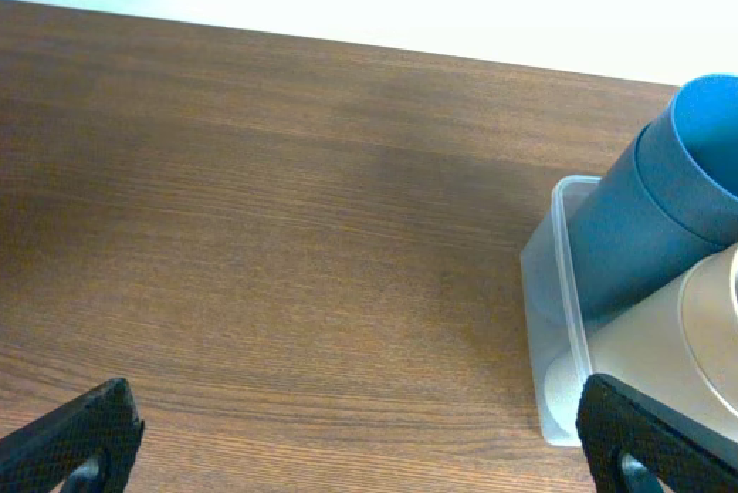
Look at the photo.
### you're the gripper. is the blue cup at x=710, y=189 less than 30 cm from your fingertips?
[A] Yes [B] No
A

